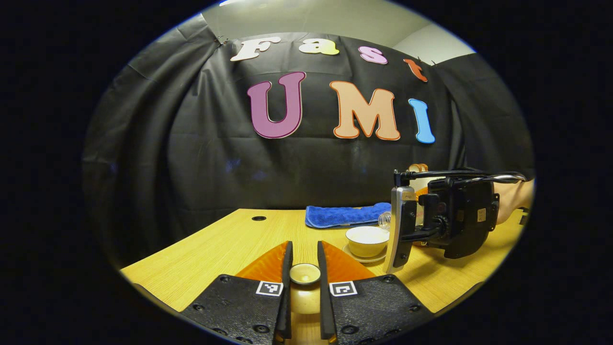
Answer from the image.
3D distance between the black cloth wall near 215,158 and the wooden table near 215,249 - 47.1 centimeters
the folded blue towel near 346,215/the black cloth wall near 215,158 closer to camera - the folded blue towel
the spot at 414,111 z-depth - 57.8 centimeters
